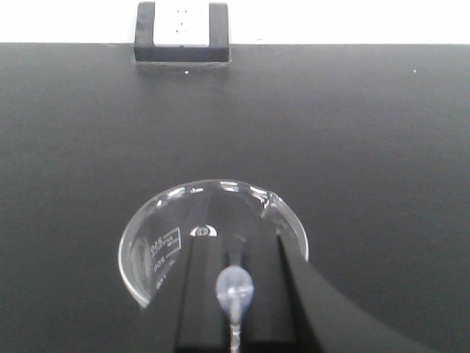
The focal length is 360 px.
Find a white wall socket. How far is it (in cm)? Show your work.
Pixel: (181, 21)
Endpoints: (154, 23), (208, 23)
Size in pixels = 208 − 154 = 54 px
Real size ≈ 8.4 cm
Distance = focal length × real size ÷ size in pixels = 360 × 8.4 ÷ 54 = 56.0 cm
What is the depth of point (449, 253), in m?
0.268
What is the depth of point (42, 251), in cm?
26.3
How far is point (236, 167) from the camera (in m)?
0.348
